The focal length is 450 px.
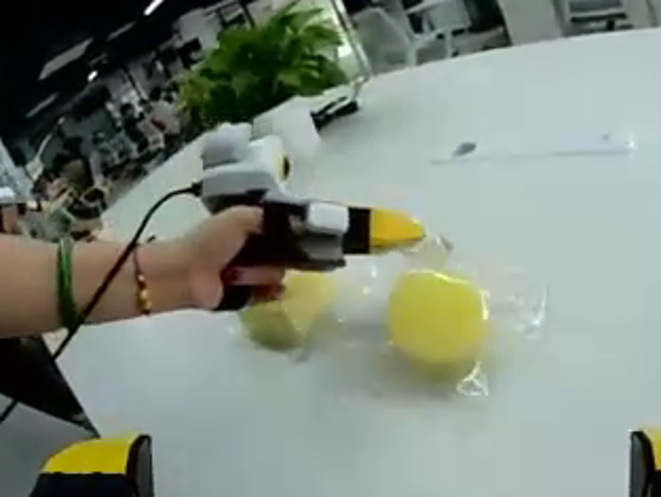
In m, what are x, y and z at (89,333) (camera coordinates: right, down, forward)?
(-0.470, 0.161, 0.762)

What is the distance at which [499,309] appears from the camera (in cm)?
35.4

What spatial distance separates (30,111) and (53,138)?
1.757 ft

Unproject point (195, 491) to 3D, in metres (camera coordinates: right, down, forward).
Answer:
(-0.127, 0.215, 0.343)

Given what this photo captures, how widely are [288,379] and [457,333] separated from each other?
177 mm

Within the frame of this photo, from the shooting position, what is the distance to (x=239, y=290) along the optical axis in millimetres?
367

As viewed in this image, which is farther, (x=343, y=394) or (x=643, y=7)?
(x=643, y=7)

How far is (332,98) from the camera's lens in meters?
1.178

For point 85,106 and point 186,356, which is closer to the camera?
point 186,356

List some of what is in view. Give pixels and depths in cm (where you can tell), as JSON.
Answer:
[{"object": "potted plant", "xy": [267, 66], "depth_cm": 84.2}, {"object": "smaller pale yellow block", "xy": [288, 307]}, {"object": "round yellow silicone block", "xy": [438, 320], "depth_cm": 32.1}]

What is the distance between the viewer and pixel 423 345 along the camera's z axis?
32.6 centimetres

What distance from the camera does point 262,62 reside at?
0.837m

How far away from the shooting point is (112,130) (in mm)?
5442

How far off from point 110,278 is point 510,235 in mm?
375

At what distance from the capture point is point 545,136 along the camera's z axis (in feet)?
1.813

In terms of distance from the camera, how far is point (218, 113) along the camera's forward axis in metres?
0.910

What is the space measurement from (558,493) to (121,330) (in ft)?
2.262

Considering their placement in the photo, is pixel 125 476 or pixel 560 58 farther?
pixel 560 58
